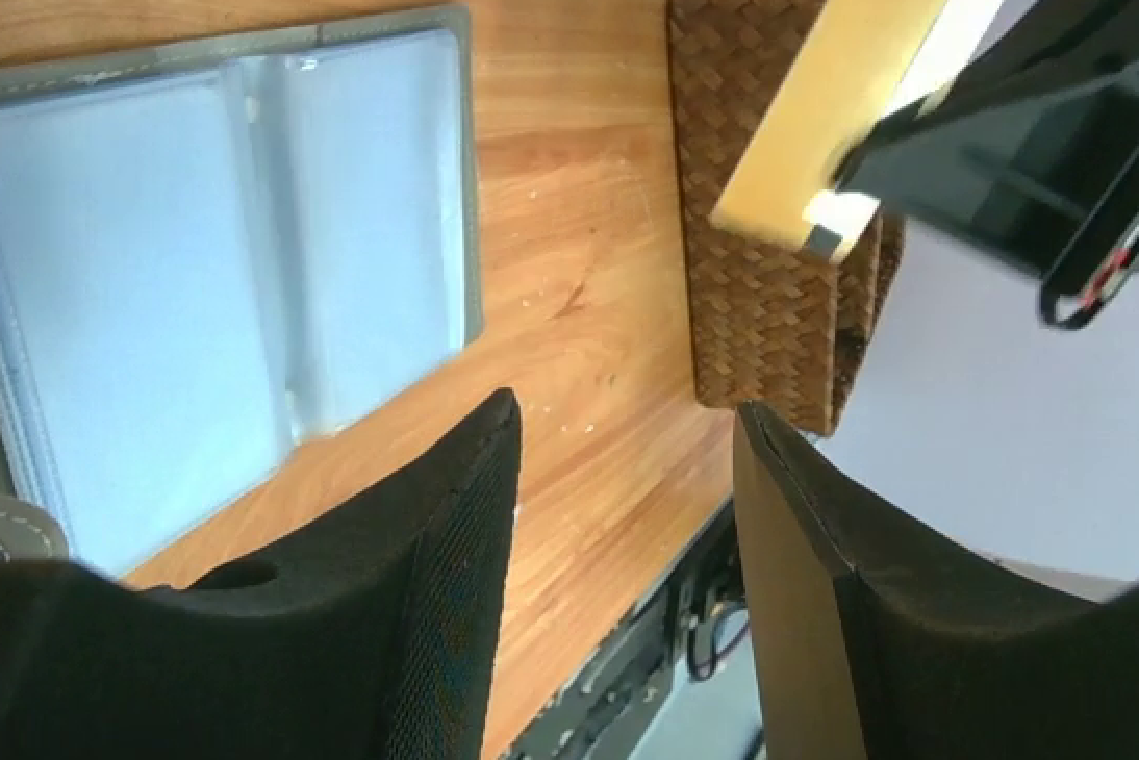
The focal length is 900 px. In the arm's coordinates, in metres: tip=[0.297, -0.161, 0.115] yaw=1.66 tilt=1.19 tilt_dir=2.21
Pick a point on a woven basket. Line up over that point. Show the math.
Woven basket: pixel (786, 307)
Going straight down, the gripper lands at: (214, 298)
Gap right in the image ≈ 0.293 m
Gap up in the image ≈ -0.100 m
Image right, in the arm's axes = (cos(yaw), sin(yaw)) = (cos(1.66), sin(1.66)) = (-0.089, 0.996)
Image up, in the arm's axes = (-sin(yaw), cos(yaw)) = (-0.996, -0.089)
Move = gap right × image right + gap up × image up = 0.293 × (-0.089, 0.996) + (-0.100) × (-0.996, -0.089) = (0.074, 0.301) m
Target = tip + move = (0.297, -0.161) + (0.074, 0.301) = (0.371, 0.140) m
Length of the move = √(0.074² + 0.301²) = 0.310 m
Lined up already (within 0.02 m)? 0.310 ≥ 0.02, so no
